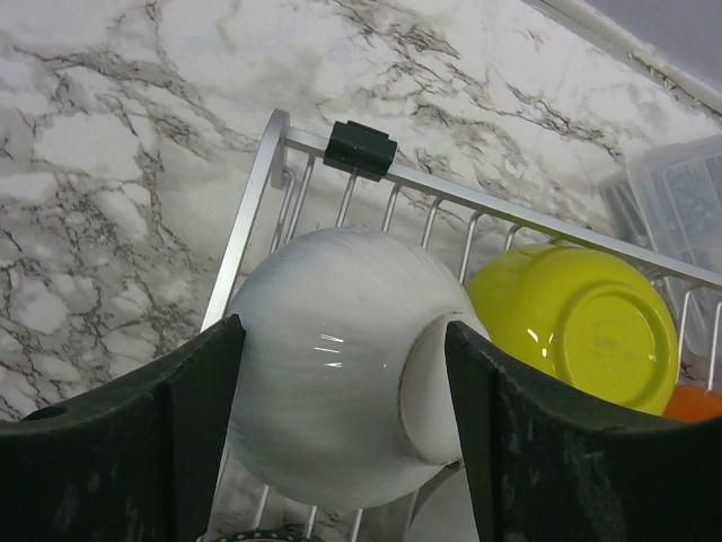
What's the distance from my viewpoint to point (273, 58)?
About 28.5 cm.

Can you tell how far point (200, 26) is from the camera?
About 27.8 cm.

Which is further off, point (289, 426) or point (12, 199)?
Point (12, 199).

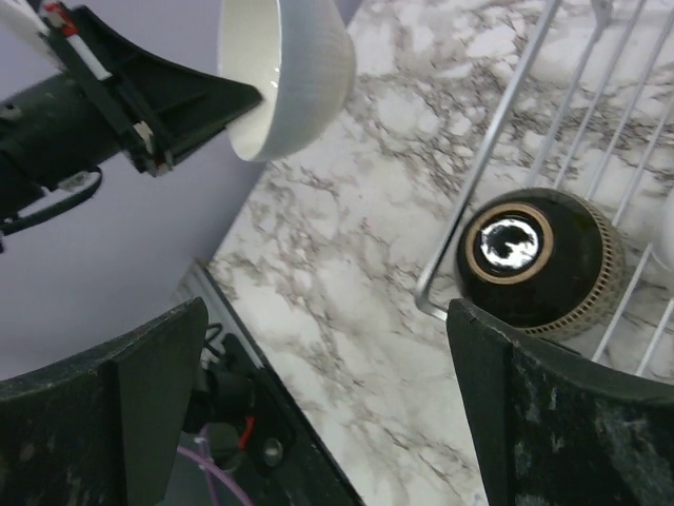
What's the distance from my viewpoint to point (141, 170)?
About 29.2 cm.

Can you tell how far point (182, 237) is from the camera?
About 69.3 cm.

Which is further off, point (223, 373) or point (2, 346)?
Point (2, 346).

